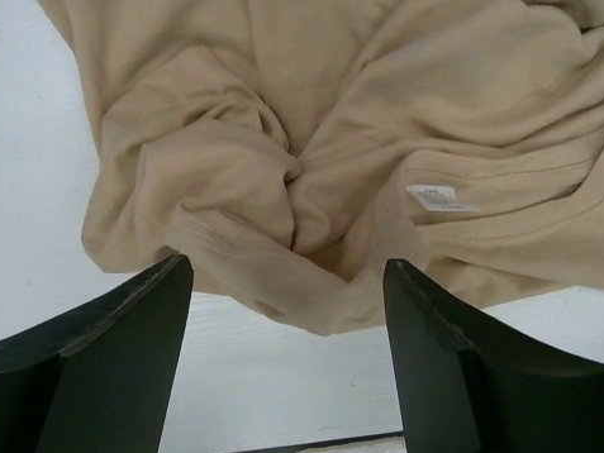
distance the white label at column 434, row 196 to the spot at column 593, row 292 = 143 millimeters
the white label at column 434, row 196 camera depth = 266 millimeters
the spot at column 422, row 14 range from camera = 245 millimeters
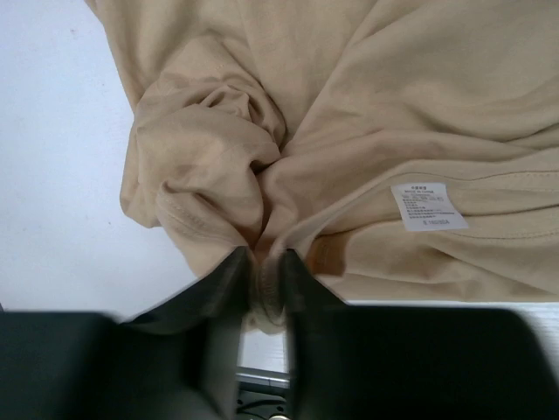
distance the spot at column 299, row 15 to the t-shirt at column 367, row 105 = 58 millimeters
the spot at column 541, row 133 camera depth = 160 millimeters
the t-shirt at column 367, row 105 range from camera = 177 millimeters
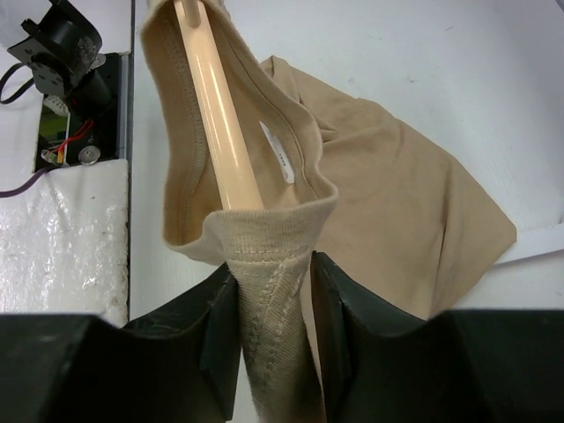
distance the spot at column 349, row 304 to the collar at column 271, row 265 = 32 millimeters
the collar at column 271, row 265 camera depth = 111 millimeters
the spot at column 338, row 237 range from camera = 384 millimeters
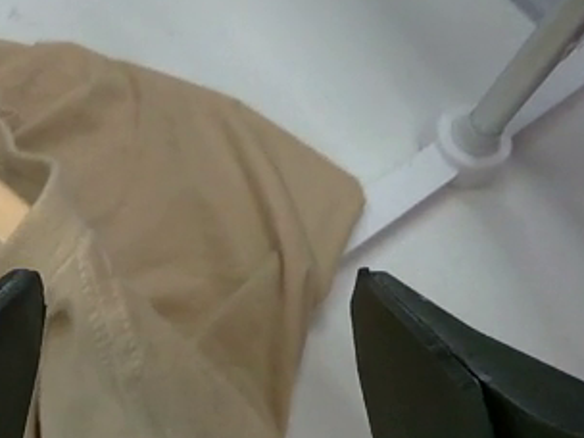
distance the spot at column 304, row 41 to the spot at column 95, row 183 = 216 millimeters
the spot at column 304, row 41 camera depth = 604 millimeters
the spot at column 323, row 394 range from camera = 474 millimeters
